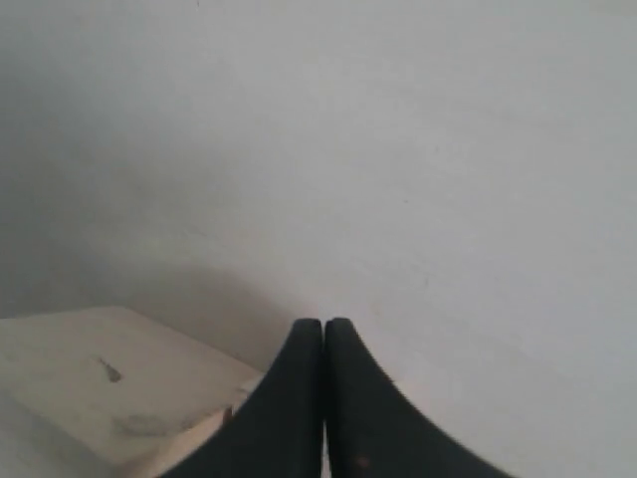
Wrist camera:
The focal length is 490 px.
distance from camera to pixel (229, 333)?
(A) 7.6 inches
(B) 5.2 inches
A
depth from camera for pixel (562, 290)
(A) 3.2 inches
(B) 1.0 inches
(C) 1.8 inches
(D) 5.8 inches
D
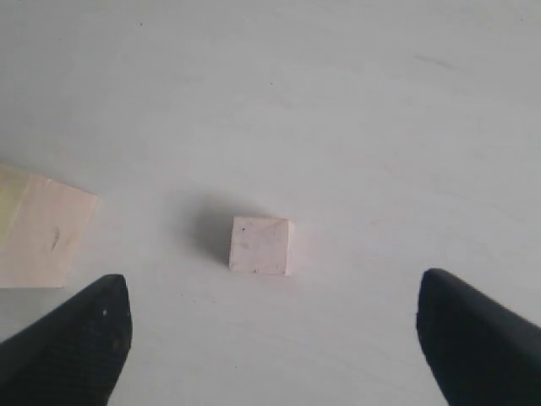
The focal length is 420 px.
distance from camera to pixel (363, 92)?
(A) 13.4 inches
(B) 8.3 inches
A
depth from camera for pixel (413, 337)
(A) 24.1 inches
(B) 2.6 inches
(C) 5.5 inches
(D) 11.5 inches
D
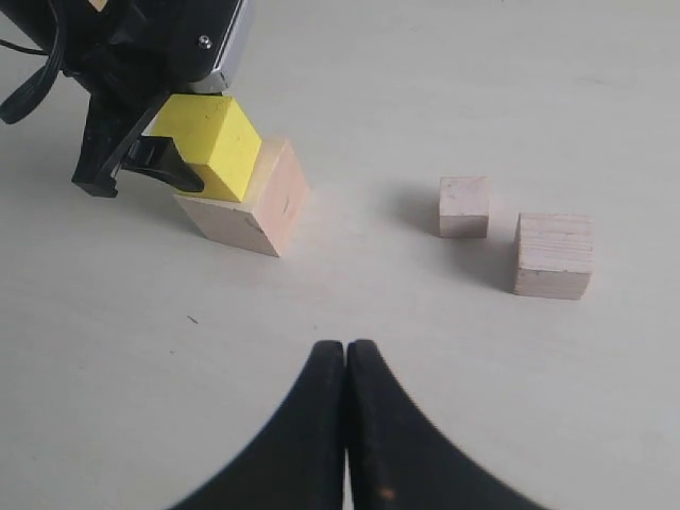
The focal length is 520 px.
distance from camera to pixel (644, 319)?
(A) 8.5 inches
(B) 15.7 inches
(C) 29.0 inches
B
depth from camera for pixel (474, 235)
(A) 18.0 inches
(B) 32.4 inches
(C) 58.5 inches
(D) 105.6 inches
A
